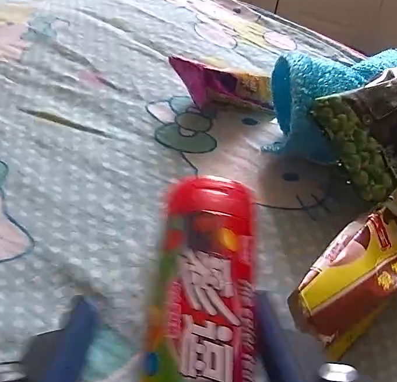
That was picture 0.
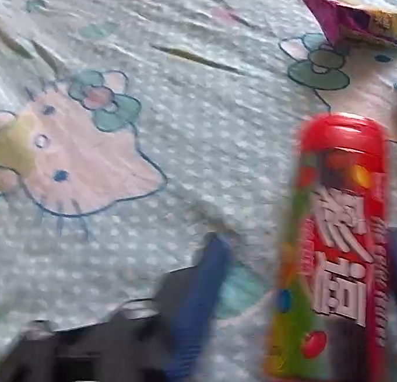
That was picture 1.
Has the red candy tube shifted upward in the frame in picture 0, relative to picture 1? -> no
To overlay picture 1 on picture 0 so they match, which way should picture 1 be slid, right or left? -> left
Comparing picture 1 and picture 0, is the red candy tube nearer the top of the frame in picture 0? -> no
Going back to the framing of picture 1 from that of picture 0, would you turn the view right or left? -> left
